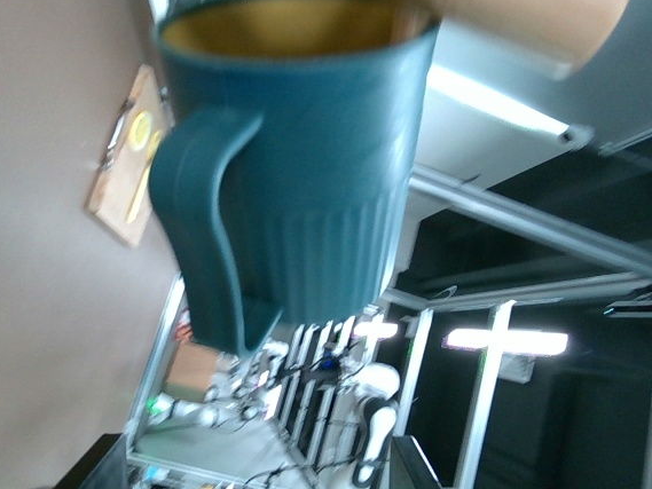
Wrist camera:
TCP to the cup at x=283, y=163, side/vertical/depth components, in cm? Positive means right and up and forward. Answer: +0.9, +9.8, -2.2
